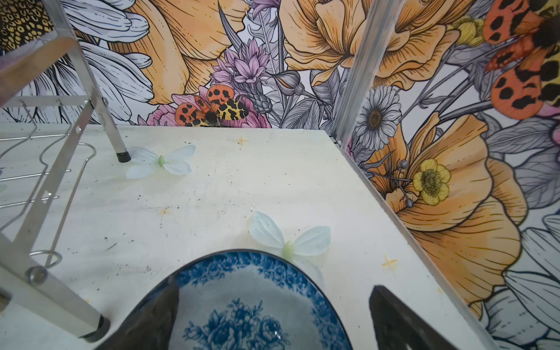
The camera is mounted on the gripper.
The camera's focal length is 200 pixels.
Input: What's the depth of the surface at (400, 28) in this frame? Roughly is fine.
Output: It's roughly 34 centimeters from the lens.
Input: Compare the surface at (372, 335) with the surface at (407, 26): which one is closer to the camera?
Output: The surface at (372, 335) is closer.
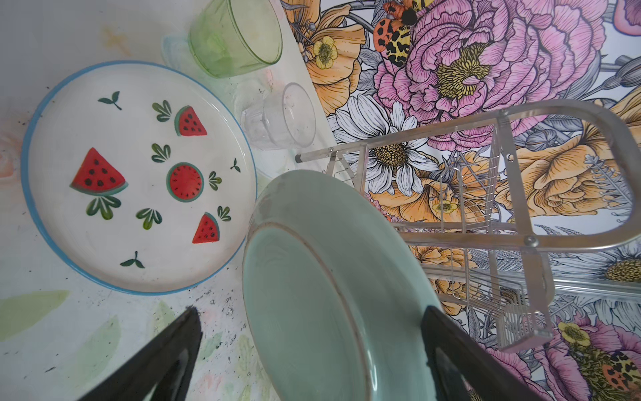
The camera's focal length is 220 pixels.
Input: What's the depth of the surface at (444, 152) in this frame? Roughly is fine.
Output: It's roughly 58 centimeters from the lens.
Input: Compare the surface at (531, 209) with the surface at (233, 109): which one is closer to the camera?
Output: The surface at (233, 109) is closer.
